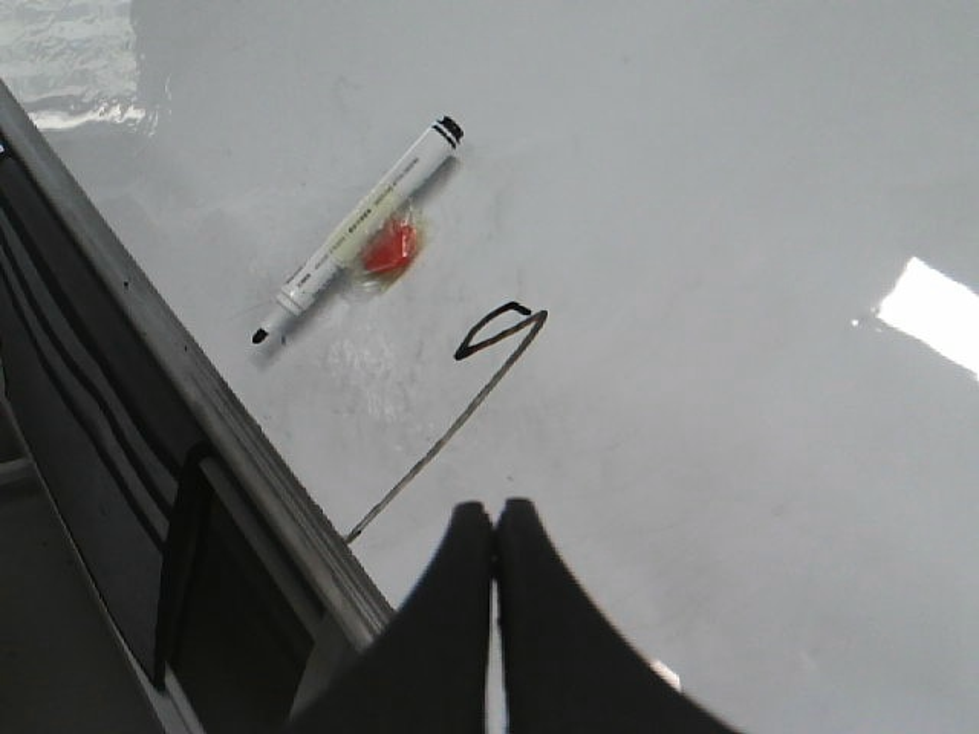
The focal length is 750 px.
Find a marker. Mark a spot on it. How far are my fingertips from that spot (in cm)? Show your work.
Where the fingertips would meet: at (500, 554), depth ≈ 11.7 cm
Marker: at (436, 144), depth ≈ 36.4 cm
Forward = object depth − fingertip depth = 36.4 − 11.7 = 24.7 cm
Right of the fingertips ≈ -2.9 cm
Down from the fingertips ≈ -13.2 cm
Distance = √(forward² + right² + down²) = √(24.7² + (-2.9)² + (-13.2)²) = 28.2 cm
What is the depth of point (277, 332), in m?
0.374
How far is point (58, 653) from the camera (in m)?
1.115
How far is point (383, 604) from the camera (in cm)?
30.0
